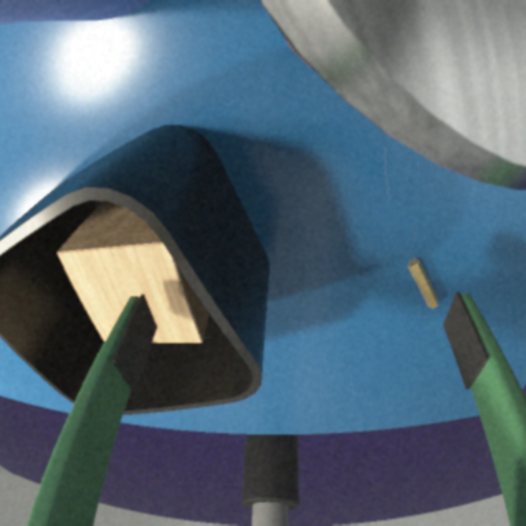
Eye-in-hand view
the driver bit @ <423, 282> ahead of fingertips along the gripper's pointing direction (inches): 2
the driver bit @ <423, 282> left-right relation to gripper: right
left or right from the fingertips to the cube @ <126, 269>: left
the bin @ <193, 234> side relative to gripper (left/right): left
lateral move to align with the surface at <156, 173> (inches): left by 2
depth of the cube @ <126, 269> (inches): 5
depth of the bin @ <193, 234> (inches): 4
